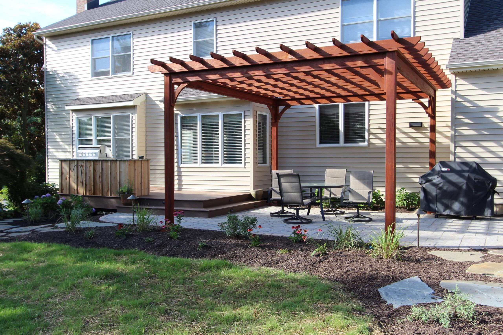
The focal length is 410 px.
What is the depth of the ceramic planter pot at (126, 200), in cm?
953.1
